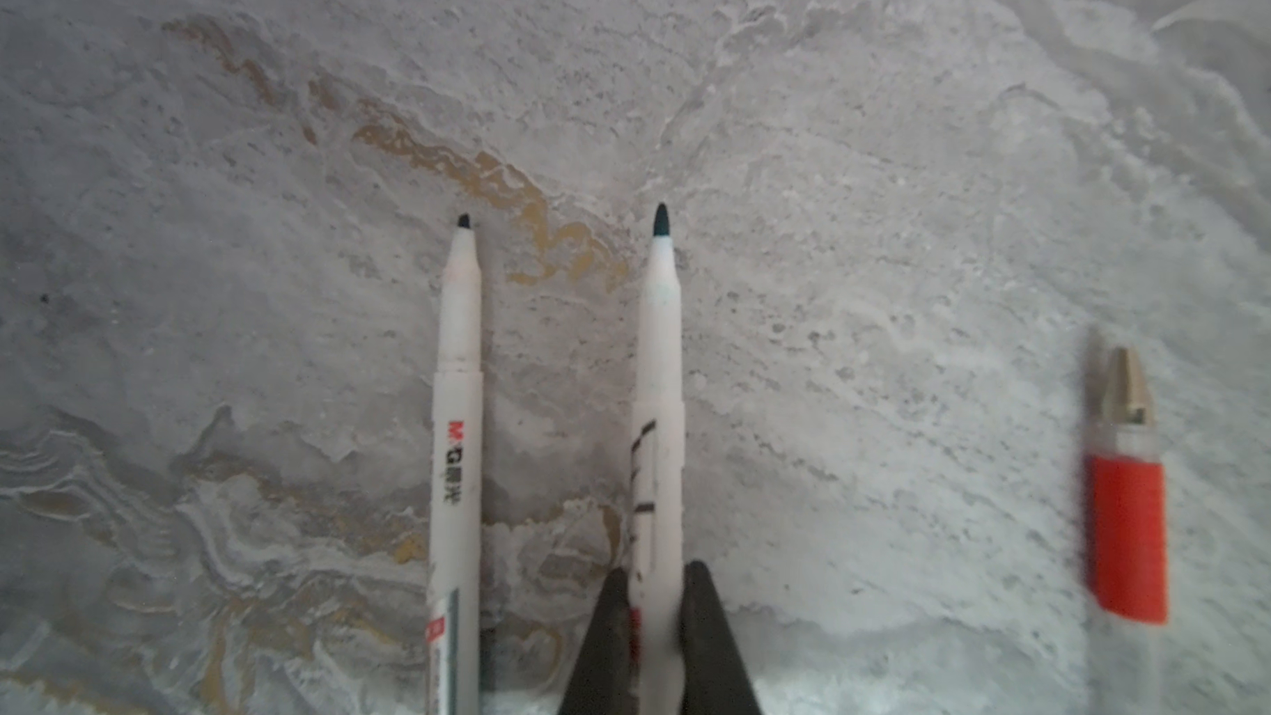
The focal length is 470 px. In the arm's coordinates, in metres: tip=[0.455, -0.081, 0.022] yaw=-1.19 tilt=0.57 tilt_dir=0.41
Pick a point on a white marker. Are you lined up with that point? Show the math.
White marker: pixel (657, 411)
Going straight down, the gripper lands at: (650, 595)
Offset right in the picture ≈ 0.001 m
Offset up in the picture ≈ 0.035 m
Picture right, in the arm's axes = (cos(yaw), sin(yaw)) = (cos(-1.19), sin(-1.19)) = (0.372, -0.928)
Picture up, in the arm's axes = (-sin(yaw), cos(yaw)) = (0.928, 0.372)
Move = offset right × picture right + offset up × picture up = 0.001 × (0.372, -0.928) + 0.035 × (0.928, 0.372) = (0.033, 0.012) m
Target = tip + move = (0.455, -0.081) + (0.033, 0.012) = (0.488, -0.069) m
Length of the move = √(0.033² + 0.012²) = 0.035 m
Lined up (within 0.02 m)? 0.035 ≥ 0.02, so no
